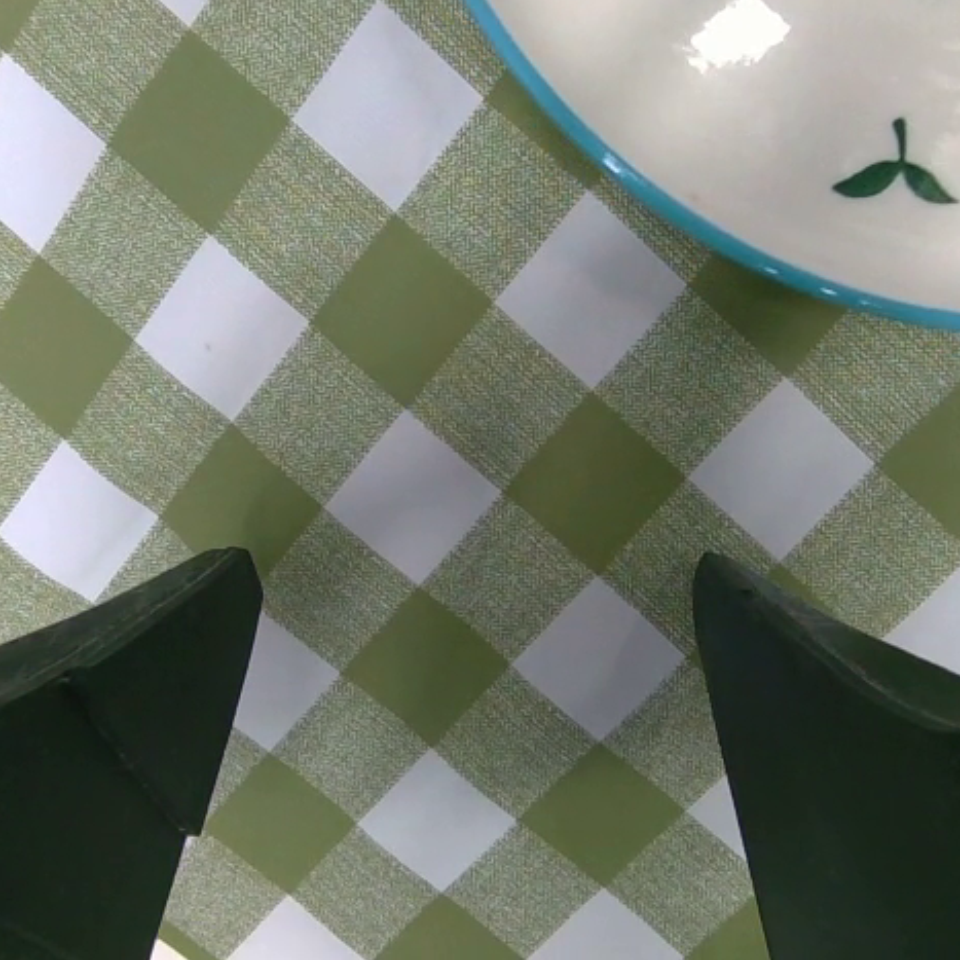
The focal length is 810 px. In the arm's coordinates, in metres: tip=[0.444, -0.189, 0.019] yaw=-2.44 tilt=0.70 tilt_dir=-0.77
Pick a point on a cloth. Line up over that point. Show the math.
Cloth: at (428, 325)
Where the gripper would land: (474, 556)
Gap right in the image ≈ -0.008 m
Gap up in the image ≈ 0.043 m
Image right, in the arm's axes = (cos(yaw), sin(yaw)) = (cos(-2.44), sin(-2.44)) = (-0.764, -0.645)
Image up, in the arm's axes = (-sin(yaw), cos(yaw)) = (0.645, -0.764)
Move = gap right × image right + gap up × image up = -0.008 × (-0.764, -0.645) + 0.043 × (0.645, -0.764) = (0.034, -0.028) m
New position = tip + move = (0.444, -0.189) + (0.034, -0.028) = (0.478, -0.217) m
Length of the move = √(0.034² + (-0.028)²) = 0.044 m
Lined up before the move (within 0.02 m)? 0.044 ≥ 0.02, so no
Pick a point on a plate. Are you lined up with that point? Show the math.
Plate: at (858, 120)
Where the gripper would land: (474, 556)
Gap right in the image ≈ 0.062 m
Gap up in the image ≈ 0.075 m
Image right, in the arm's axes = (cos(yaw), sin(yaw)) = (cos(-2.44), sin(-2.44)) = (-0.764, -0.645)
Image up, in the arm's axes = (-sin(yaw), cos(yaw)) = (0.645, -0.764)
Move = gap right × image right + gap up × image up = 0.062 × (-0.764, -0.645) + 0.075 × (0.645, -0.764) = (0.001, -0.097) m
New position = tip + move = (0.444, -0.189) + (0.001, -0.097) = (0.445, -0.286) m
Length of the move = √(0.001² + (-0.097)²) = 0.097 m
Lined up (within 0.02 m)? 0.097 ≥ 0.02, so no
